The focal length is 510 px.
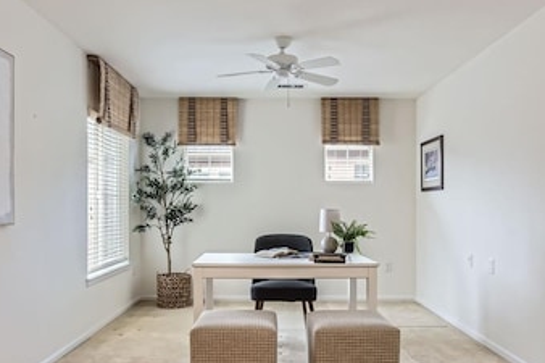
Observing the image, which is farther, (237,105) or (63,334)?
(237,105)

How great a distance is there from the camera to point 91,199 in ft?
15.4

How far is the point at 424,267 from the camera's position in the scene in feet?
19.2

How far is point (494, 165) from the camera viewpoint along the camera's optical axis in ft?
13.2

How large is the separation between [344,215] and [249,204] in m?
1.18

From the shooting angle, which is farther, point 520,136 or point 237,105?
point 237,105

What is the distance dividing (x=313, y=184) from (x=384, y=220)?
3.16 ft

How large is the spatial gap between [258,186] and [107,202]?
1.84 metres

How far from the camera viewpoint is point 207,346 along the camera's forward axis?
2.71 metres

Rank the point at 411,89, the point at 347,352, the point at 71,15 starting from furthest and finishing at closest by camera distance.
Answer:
1. the point at 411,89
2. the point at 71,15
3. the point at 347,352

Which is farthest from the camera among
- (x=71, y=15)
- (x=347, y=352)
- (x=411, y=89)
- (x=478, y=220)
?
(x=411, y=89)

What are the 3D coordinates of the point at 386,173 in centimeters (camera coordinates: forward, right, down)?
(624, 138, -8)

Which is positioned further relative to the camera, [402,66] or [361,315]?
[402,66]

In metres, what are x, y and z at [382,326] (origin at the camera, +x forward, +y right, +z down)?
(2.75, 0.60, 0.80)

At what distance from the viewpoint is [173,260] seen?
6061 mm

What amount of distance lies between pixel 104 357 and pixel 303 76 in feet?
8.65

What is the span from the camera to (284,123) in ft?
20.4

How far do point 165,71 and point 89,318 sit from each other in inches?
94.0

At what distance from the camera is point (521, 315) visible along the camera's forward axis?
3.51m

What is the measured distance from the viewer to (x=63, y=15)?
3.53 m

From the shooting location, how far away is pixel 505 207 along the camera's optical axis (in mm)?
3830

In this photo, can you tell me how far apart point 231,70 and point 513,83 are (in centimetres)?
245

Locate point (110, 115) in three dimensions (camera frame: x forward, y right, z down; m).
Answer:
(4.75, -1.49, -0.60)
